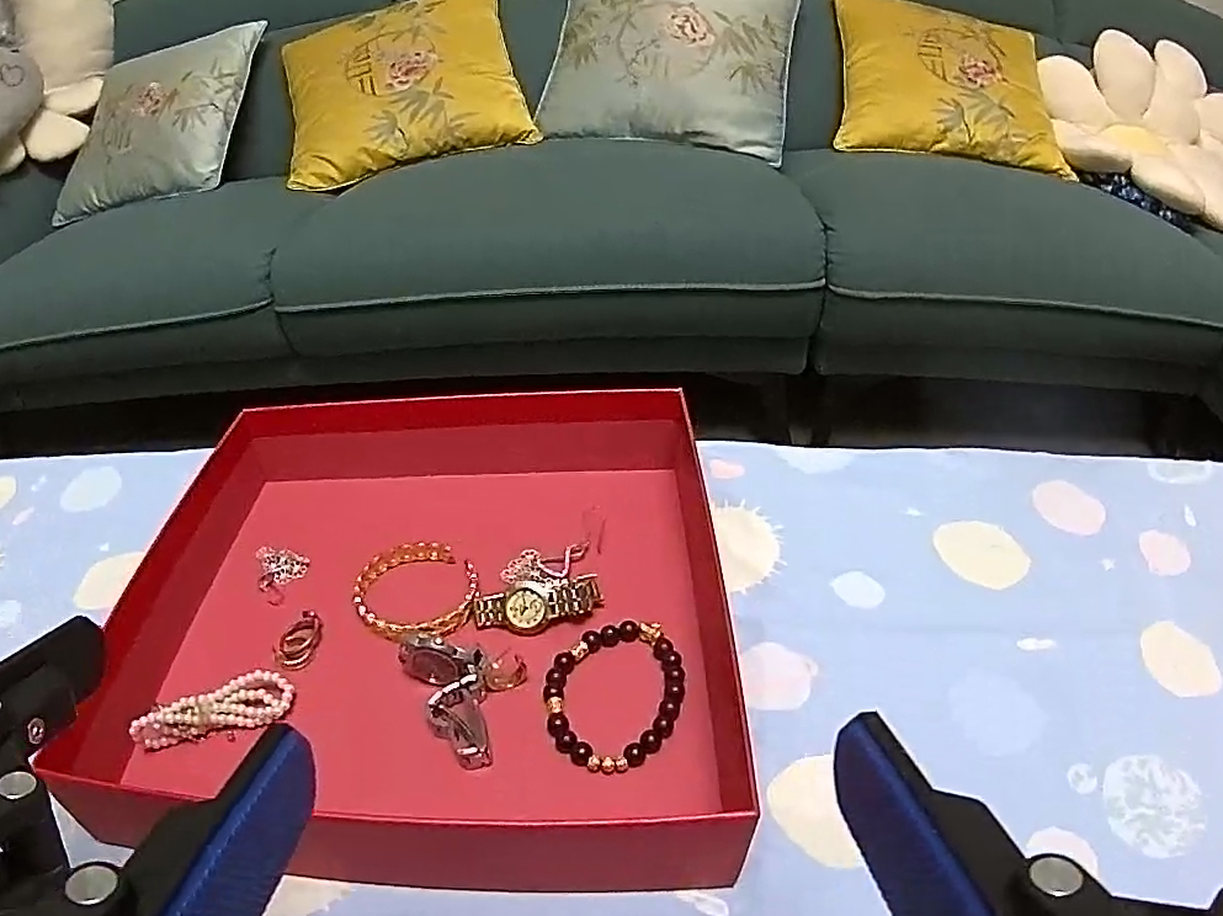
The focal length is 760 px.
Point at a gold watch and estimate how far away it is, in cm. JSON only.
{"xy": [530, 607], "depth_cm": 31.5}
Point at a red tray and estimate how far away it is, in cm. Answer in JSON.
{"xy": [489, 474], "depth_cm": 40.7}
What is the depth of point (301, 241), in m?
0.914
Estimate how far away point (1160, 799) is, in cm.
21.3
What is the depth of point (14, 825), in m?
0.082
